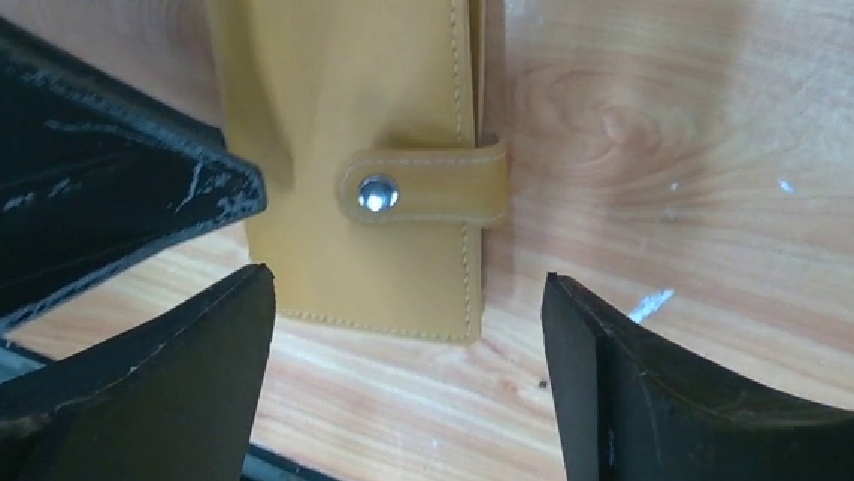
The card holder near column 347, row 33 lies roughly sixty-one millimetres from the fingertips.
